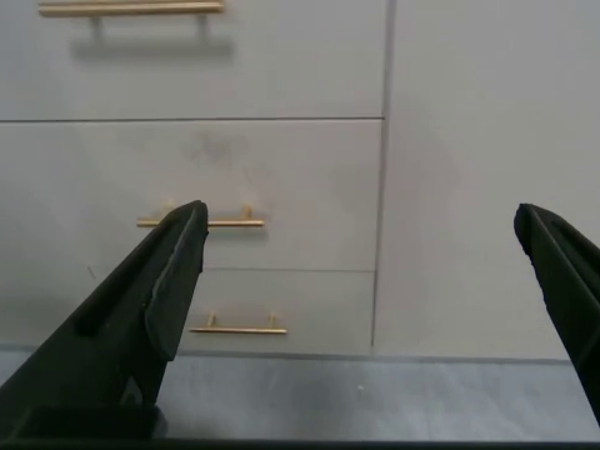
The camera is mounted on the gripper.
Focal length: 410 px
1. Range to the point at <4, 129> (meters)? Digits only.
0.420
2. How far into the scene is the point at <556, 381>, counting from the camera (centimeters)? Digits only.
70.1
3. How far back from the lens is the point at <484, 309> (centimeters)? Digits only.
55.4
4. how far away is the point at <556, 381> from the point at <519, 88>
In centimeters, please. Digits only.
61.2
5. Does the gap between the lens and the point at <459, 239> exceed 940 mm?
nope
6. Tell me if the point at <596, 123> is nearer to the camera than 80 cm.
yep
